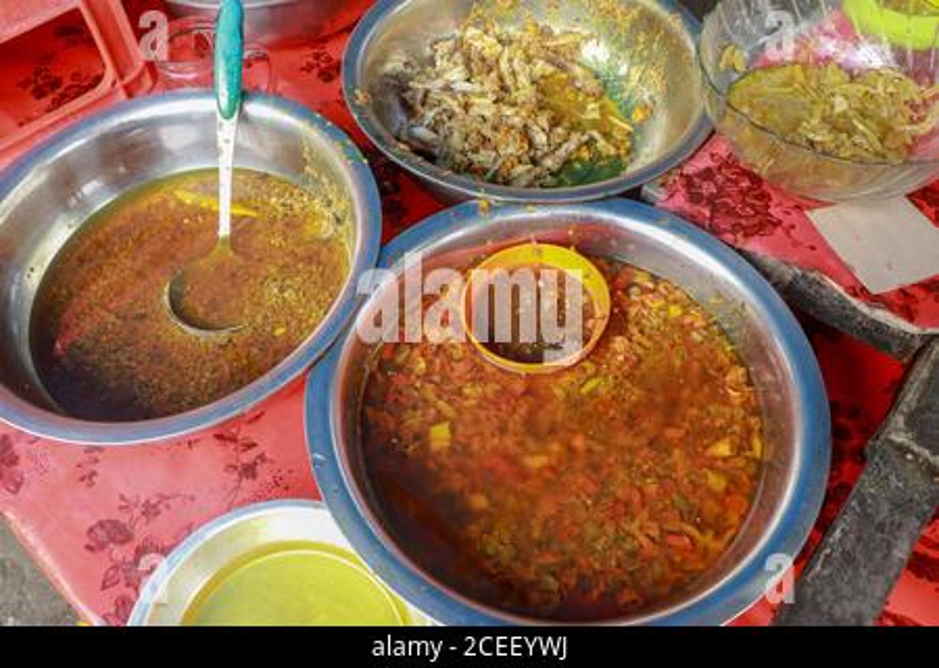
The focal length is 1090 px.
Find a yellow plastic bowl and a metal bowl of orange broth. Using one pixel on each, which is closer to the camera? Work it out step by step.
Yellow plastic bowl: pixel (537, 261), depth ≈ 88.9 cm
Metal bowl of orange broth: pixel (541, 470), depth ≈ 79.8 cm
Compare the depths: 79.8 < 88.9
Closer to the camera: metal bowl of orange broth
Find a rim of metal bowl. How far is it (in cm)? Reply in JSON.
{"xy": [681, 612], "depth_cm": 69.7}
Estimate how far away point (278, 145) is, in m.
0.946
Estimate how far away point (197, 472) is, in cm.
80.9
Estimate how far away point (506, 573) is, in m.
0.758
